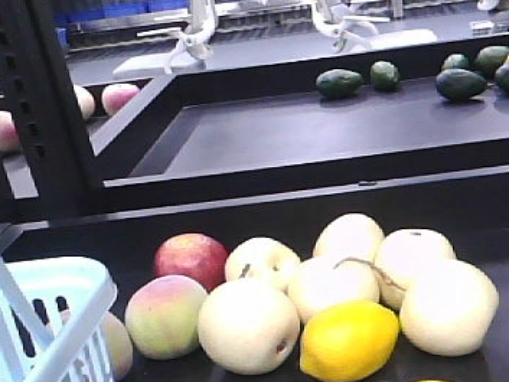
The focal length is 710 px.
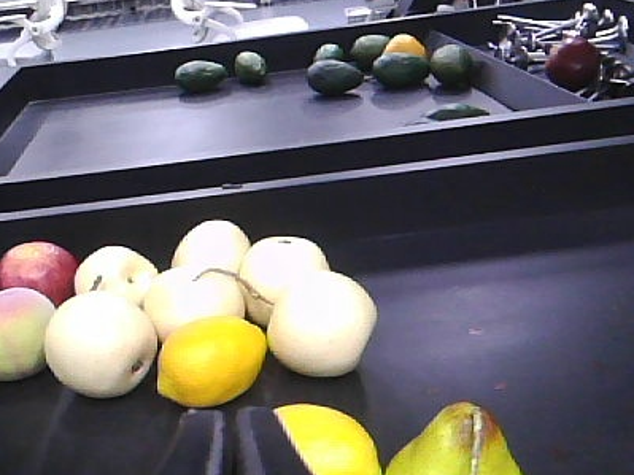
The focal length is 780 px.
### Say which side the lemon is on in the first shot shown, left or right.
Right

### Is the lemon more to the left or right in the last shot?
Left

